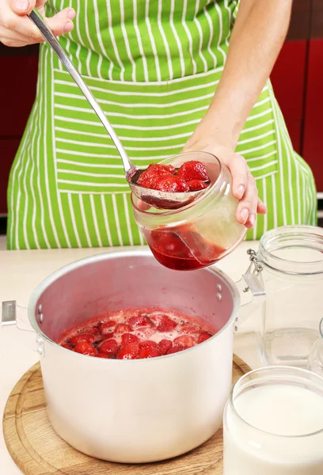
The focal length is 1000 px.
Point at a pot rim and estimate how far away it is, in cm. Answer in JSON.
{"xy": [118, 255], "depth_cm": 119.3}
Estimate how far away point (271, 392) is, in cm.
94.3
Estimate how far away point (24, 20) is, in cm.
115.7
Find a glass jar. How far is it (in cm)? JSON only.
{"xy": [193, 221], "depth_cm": 102.1}
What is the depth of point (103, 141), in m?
1.55
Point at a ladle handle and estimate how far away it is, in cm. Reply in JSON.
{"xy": [81, 86], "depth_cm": 116.2}
